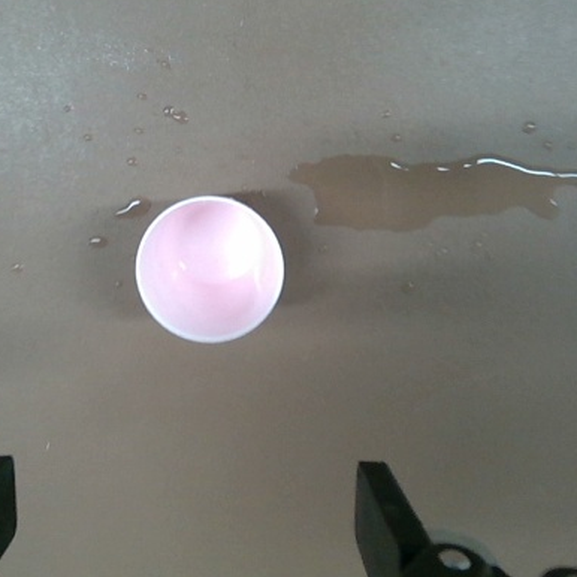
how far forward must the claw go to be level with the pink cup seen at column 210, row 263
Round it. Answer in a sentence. The pink cup seen at column 210, row 263 lies ahead of the gripper tips, along the gripper axis, by 22cm.
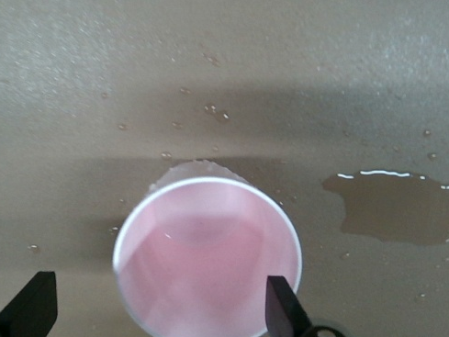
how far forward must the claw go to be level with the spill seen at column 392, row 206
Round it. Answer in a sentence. The spill seen at column 392, row 206 lies ahead of the gripper tips, along the gripper axis, by 7cm.
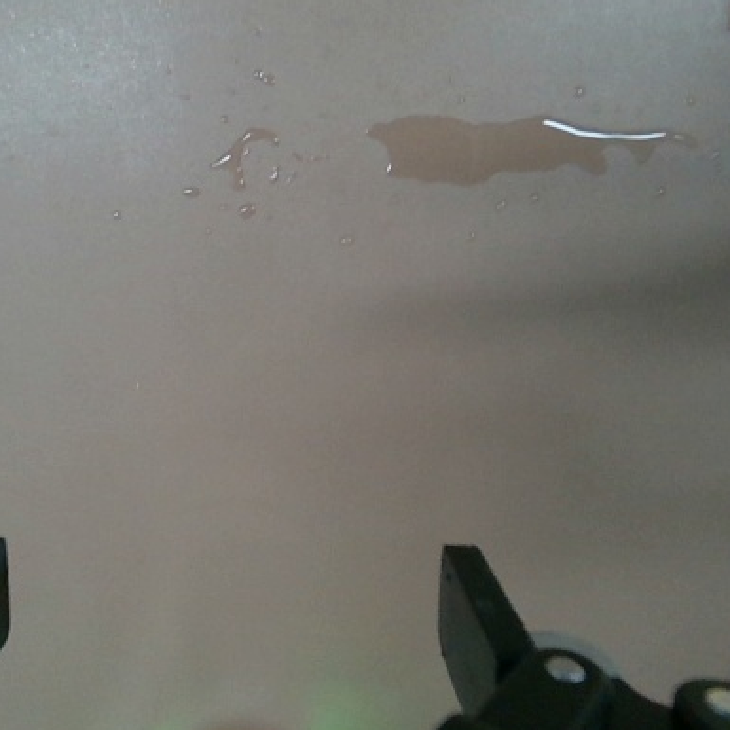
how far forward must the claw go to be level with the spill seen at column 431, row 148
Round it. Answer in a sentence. The spill seen at column 431, row 148 lies ahead of the gripper tips, along the gripper axis, by 38cm.
